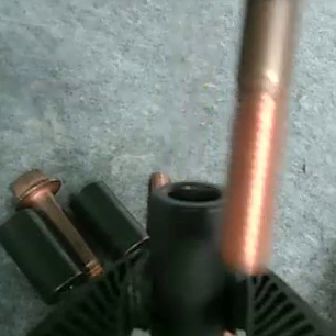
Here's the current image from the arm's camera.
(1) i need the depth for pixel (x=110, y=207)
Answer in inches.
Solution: roughly 8.0 inches
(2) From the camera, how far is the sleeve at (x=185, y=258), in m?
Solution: roughly 0.110 metres
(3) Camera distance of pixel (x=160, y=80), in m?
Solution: roughly 0.280 metres
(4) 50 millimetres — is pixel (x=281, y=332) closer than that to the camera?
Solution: nope
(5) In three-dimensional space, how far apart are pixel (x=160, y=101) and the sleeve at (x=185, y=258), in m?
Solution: roughly 0.169 metres
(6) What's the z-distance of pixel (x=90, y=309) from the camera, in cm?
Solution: roughly 9.9 centimetres
